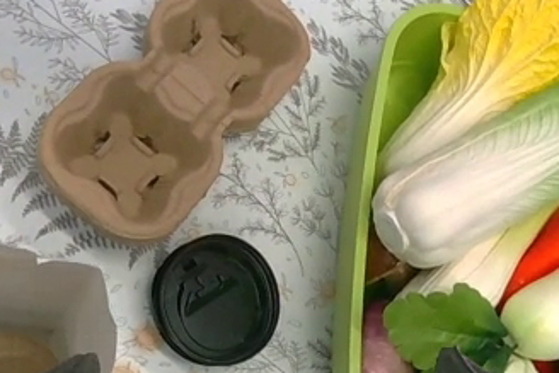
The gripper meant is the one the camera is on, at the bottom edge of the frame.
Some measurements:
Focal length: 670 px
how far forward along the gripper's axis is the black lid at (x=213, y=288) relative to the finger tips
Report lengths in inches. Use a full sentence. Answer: The forward offset of the black lid at (x=213, y=288) from the gripper's fingertips along the gripper's axis is 8.8 inches.
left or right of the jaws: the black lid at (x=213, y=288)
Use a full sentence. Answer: With respect to the fingers, the black lid at (x=213, y=288) is located on the left.
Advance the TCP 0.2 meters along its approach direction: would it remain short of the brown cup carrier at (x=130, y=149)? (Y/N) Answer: Y.
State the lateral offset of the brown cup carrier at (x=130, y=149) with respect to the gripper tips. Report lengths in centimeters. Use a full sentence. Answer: Laterally, the brown cup carrier at (x=130, y=149) lies away from the gripper tips by 10.1 centimeters left.
